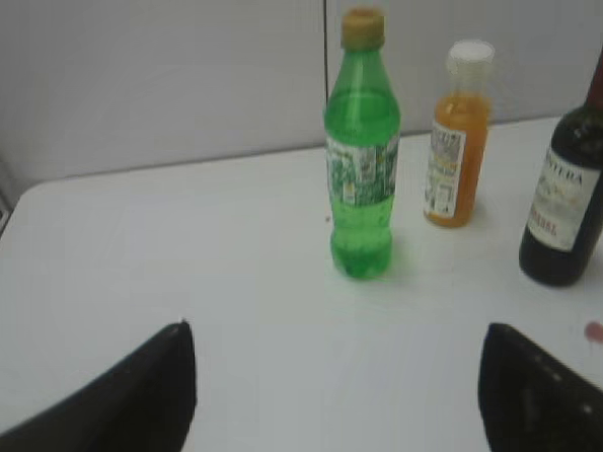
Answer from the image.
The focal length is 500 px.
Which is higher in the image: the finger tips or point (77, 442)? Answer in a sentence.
In the image, the finger tips appear higher than point (77, 442).

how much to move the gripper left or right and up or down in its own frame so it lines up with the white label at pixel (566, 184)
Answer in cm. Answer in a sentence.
In the end effector's frame, pointing the fingers straight at the white label at pixel (566, 184) calls for a shift of 18.7 cm right and 3.5 cm down.

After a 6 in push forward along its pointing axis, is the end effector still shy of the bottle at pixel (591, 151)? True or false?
true

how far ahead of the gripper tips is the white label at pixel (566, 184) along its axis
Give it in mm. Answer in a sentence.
Projected onto the approach axis, the distance from the fingertips to the white label at pixel (566, 184) comes to 288 mm.

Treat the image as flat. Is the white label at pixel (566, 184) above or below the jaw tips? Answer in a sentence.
The white label at pixel (566, 184) appears above the jaw tips in the image.

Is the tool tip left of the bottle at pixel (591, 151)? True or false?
true

